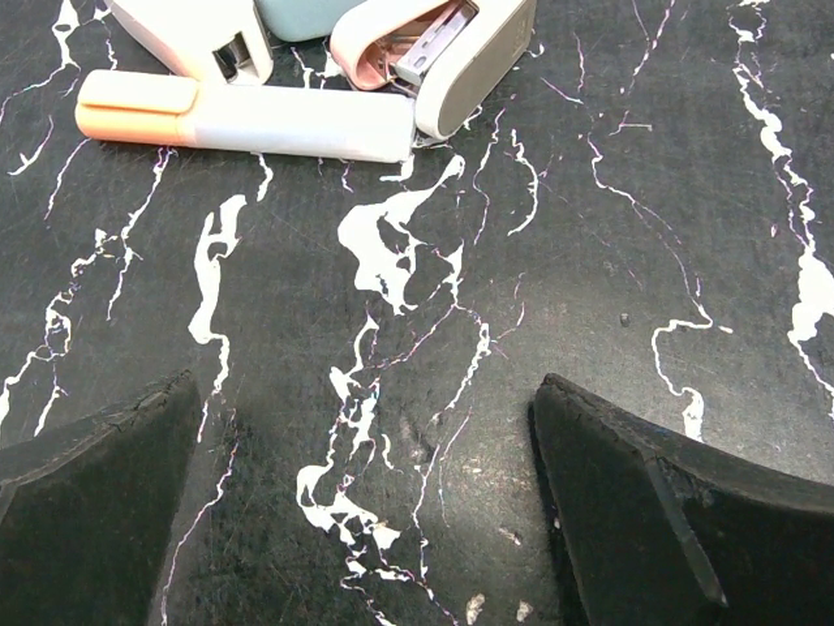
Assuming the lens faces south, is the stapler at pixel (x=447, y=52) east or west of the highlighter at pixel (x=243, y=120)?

West.

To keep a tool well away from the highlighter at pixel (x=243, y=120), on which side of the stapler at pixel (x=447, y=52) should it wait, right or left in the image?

Right.

